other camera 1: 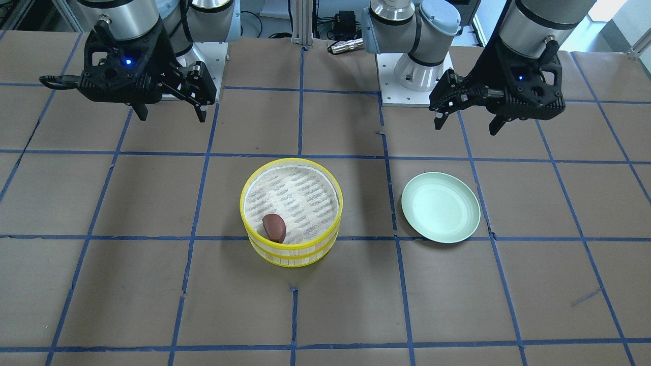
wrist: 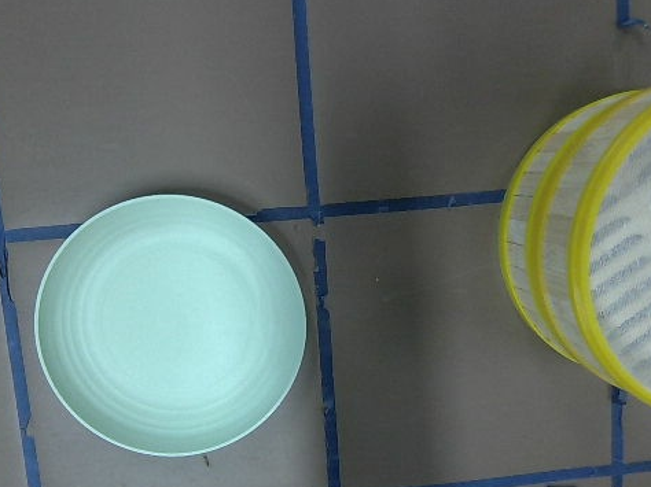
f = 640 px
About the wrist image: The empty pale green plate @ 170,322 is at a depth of 494 mm.
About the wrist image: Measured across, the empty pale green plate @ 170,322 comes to 203 mm.
